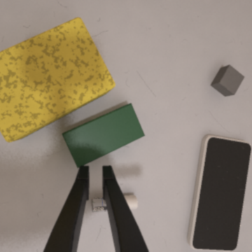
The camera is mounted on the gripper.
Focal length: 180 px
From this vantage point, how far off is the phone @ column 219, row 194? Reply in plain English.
From the lens, the phone @ column 219, row 194 is about 9.4 in away.
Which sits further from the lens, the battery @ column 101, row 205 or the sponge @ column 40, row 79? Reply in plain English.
Seen from the camera, of the sponge @ column 40, row 79 and the battery @ column 101, row 205 the further one is the battery.
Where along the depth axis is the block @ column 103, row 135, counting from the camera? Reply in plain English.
Along the camera's viewing axis, the block @ column 103, row 135 is 7.1 in out.
